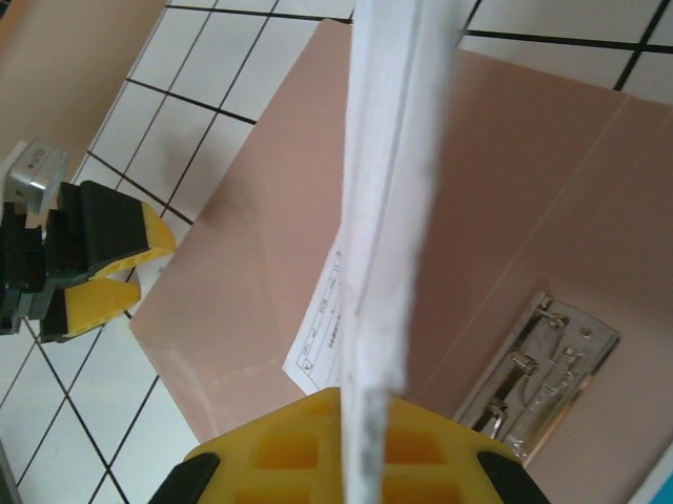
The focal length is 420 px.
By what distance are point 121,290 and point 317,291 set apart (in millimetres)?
200

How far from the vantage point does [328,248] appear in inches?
10.64

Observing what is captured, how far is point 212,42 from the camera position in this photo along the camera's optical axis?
418 mm

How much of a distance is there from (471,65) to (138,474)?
1.201 feet

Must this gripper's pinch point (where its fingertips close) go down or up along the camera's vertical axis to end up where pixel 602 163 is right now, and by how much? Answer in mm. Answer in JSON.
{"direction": "up", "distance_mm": 79}

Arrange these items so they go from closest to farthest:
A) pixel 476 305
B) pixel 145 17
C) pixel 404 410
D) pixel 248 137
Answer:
pixel 404 410, pixel 476 305, pixel 248 137, pixel 145 17

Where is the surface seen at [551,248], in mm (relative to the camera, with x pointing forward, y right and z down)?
(199, 104, -4)

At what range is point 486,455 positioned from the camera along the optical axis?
2.40 inches

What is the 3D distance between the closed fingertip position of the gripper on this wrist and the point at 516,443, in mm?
130

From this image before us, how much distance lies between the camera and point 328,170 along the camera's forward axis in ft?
0.95

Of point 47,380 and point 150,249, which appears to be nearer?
point 150,249

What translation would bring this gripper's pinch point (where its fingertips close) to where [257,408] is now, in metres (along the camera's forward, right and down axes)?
(0.172, -0.053, 0.063)

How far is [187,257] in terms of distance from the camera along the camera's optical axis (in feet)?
1.13

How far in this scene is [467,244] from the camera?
8.74 inches

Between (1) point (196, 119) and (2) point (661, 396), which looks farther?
(1) point (196, 119)

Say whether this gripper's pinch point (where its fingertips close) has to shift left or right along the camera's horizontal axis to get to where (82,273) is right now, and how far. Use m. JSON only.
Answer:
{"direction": "left", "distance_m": 0.150}

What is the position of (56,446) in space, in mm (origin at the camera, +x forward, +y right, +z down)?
(373, -254, 173)

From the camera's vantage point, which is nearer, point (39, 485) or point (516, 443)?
point (516, 443)

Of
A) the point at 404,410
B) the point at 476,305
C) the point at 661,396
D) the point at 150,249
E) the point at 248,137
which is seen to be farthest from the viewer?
the point at 248,137

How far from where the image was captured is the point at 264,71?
1.180ft

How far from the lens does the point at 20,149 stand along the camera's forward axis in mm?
285

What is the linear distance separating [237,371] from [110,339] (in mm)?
162

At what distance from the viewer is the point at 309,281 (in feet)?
0.89

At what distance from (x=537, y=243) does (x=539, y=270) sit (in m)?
0.01

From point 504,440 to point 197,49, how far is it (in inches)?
17.53

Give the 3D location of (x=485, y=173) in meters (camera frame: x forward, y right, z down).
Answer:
(0.227, 0.082, -0.045)

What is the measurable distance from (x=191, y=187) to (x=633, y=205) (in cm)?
32.4
